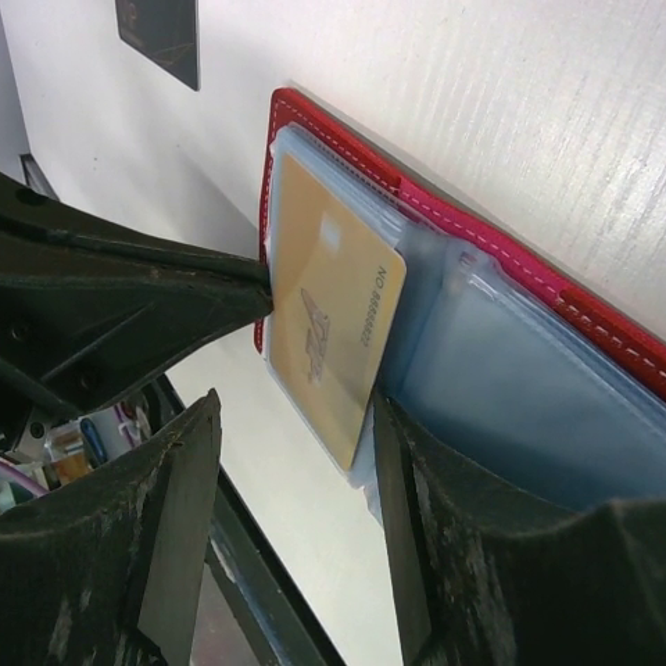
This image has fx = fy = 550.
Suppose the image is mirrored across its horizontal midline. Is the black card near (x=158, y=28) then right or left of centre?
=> left
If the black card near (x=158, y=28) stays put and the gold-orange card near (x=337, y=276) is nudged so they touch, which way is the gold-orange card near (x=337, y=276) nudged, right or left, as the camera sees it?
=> left
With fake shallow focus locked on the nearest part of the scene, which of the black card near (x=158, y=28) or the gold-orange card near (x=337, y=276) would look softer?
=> the black card
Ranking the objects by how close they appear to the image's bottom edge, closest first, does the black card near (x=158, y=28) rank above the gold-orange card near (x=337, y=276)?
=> no
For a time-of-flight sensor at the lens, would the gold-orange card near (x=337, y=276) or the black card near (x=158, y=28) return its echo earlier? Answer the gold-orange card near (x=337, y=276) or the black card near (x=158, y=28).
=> the gold-orange card
